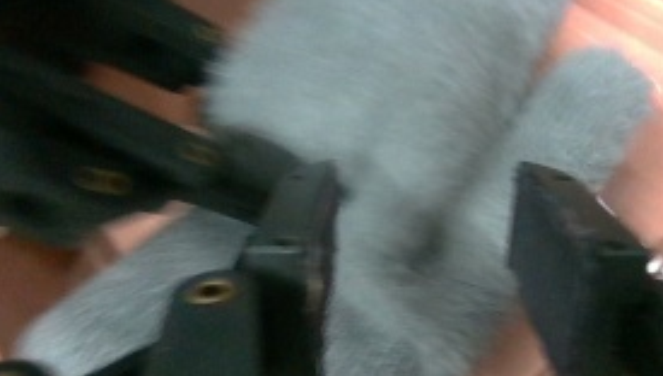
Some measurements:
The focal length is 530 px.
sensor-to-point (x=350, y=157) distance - 13.9 cm
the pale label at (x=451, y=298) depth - can't see any pale label
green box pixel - not found
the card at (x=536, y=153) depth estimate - no card in view
